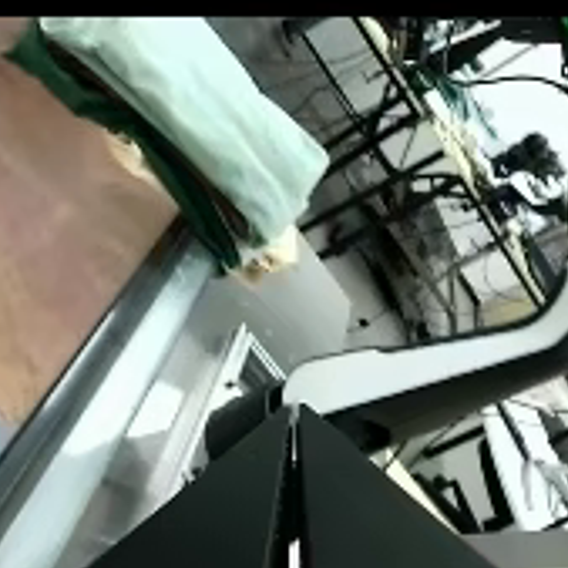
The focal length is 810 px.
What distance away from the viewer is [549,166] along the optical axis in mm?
2739

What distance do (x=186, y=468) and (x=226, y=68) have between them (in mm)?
458

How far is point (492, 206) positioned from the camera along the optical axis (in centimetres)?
273.3

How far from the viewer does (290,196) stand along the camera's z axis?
0.962m

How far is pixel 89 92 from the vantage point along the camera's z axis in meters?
0.819

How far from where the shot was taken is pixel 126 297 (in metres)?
0.761

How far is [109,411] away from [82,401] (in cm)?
2.6

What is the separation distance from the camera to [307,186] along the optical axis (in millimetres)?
972

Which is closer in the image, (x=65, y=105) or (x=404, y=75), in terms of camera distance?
(x=65, y=105)

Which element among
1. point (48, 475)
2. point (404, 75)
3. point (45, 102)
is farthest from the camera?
point (404, 75)

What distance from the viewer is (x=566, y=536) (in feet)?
1.198

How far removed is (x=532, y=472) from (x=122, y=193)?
3.615 feet

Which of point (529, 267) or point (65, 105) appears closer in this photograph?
point (65, 105)

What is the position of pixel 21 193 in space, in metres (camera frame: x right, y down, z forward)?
(-0.224, -0.078, 0.695)

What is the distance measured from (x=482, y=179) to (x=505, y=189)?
0.116 meters

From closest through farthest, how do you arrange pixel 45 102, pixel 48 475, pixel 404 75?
pixel 48 475 → pixel 45 102 → pixel 404 75

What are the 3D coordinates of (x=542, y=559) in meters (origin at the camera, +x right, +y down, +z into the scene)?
(0.116, 0.124, 0.358)

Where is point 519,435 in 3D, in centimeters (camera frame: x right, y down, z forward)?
(47.6, 30.6, 161.9)

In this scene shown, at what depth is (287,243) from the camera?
3.424 ft

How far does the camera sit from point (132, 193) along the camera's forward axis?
33.32 inches

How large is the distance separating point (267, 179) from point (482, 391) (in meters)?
0.408

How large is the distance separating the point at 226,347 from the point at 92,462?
26.5 centimetres

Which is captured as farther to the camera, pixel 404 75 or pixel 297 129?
pixel 404 75
